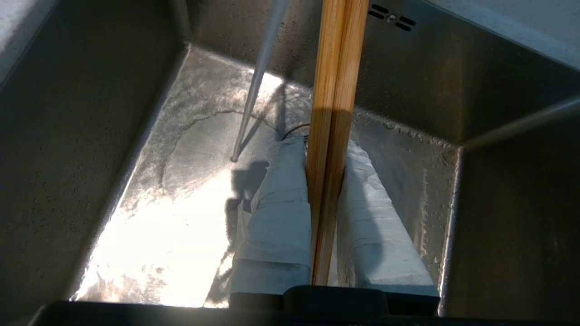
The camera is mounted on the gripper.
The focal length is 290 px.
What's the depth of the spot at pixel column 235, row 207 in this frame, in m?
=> Its depth is about 0.410m.
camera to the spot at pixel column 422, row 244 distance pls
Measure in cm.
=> Estimated at 44.9cm.
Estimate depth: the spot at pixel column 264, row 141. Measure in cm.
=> The depth is 43.8cm.
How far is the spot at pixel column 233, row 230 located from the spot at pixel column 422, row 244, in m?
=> Estimated: 0.287m.
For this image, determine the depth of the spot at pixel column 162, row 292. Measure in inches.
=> I'd say 14.6in.
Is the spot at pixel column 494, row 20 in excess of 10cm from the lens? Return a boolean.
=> True
